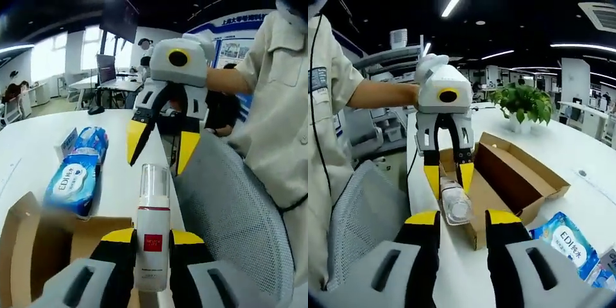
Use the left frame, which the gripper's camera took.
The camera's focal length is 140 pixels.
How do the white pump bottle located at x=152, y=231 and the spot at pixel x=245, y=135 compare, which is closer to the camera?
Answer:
the white pump bottle located at x=152, y=231
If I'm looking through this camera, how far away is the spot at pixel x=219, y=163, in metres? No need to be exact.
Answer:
0.29 metres
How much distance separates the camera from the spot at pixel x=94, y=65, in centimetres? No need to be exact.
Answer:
317 centimetres
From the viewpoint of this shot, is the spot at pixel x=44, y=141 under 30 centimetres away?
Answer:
no
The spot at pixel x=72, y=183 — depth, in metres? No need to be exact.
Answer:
0.26 metres
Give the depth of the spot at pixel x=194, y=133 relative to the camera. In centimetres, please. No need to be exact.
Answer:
14 centimetres
